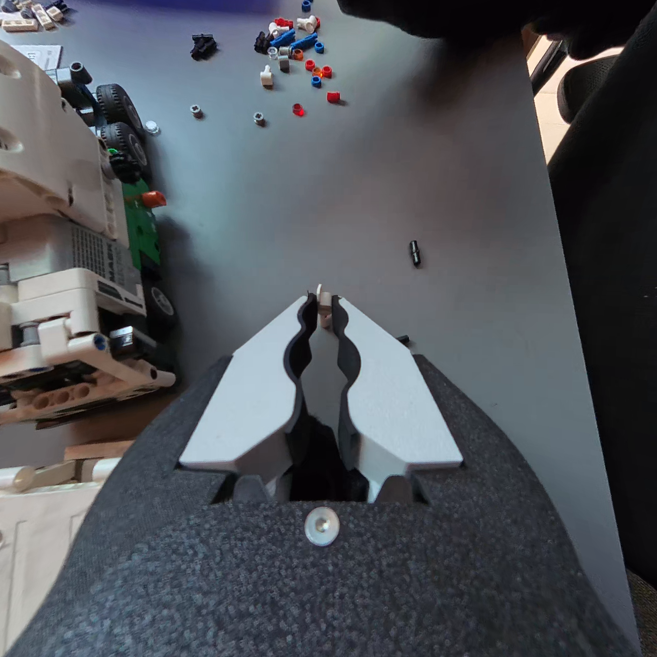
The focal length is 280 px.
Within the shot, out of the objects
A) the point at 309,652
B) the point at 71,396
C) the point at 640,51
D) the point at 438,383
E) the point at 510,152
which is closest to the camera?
the point at 309,652

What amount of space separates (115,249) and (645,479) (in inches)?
11.68

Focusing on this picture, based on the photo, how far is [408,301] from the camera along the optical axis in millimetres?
181

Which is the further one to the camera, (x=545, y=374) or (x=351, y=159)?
(x=351, y=159)

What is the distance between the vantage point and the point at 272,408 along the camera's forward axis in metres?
0.08

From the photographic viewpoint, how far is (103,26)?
0.23 metres

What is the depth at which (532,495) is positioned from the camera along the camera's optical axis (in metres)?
0.06

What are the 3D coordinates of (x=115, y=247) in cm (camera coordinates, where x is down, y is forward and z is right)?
(-3.6, 12.5, -9.5)

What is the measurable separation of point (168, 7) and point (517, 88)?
0.30m

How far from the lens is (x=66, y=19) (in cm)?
22.9

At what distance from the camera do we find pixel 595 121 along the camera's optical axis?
176mm

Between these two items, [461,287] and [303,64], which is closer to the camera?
[461,287]

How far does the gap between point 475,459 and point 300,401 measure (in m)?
0.04

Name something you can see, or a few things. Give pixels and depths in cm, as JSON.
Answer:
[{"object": "black pin", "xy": [414, 253], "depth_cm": 18.4}, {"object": "small white lego beam", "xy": [323, 303], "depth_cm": 14.7}]

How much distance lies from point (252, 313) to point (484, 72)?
0.899 ft

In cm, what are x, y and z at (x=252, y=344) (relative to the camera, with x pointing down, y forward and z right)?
(0.6, 10.2, -2.8)

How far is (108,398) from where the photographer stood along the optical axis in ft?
0.42

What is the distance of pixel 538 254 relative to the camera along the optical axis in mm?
194
